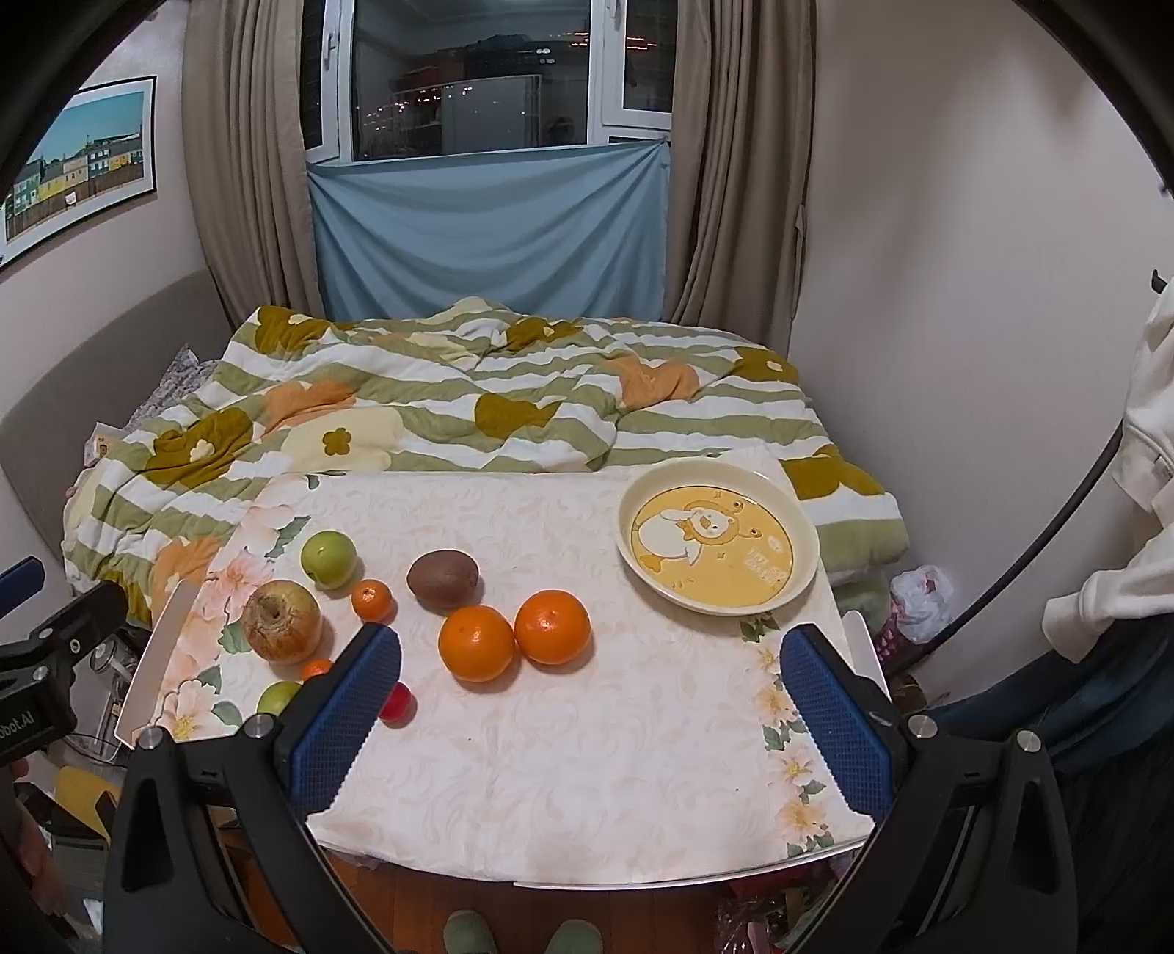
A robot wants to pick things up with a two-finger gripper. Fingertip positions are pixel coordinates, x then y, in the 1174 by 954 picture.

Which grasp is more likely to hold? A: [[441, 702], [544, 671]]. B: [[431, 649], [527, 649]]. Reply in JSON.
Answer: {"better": "B", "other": "slips"}

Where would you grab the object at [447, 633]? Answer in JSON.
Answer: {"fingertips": [[431, 667], [528, 636]]}

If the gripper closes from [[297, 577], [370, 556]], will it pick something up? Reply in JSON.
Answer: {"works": true}

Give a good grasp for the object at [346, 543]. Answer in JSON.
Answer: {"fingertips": [[301, 586], [365, 547]]}

